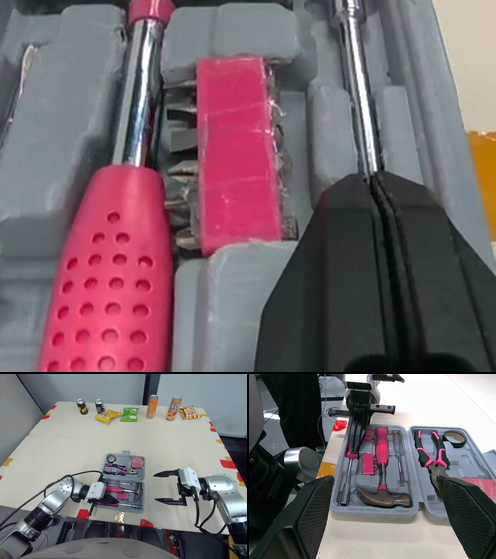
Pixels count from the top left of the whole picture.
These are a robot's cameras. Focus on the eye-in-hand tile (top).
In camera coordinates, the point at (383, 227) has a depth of 3.0 inches.
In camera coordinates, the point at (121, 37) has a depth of 5.7 inches.
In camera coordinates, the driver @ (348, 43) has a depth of 5.4 inches.
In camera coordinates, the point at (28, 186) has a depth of 4.7 inches.
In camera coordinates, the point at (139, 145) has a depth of 4.9 inches.
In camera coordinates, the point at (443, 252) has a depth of 2.7 inches.
